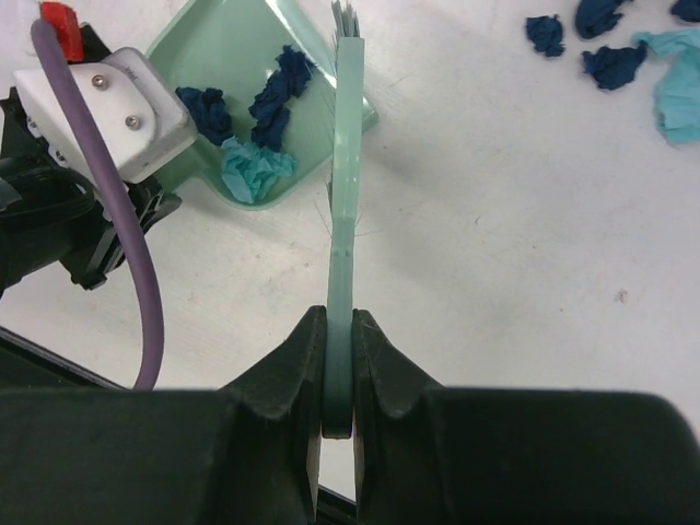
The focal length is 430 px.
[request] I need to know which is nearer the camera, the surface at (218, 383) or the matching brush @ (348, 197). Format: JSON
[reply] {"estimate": "matching brush @ (348, 197)"}
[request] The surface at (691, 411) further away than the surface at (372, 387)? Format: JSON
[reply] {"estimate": true}
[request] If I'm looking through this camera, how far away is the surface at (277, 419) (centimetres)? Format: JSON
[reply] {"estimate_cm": 4.2}
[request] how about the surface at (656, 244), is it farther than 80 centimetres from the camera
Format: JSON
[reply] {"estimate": false}
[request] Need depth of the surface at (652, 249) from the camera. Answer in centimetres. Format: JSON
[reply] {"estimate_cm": 36.0}
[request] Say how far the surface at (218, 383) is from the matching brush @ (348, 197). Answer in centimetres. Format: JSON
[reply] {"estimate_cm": 34.3}
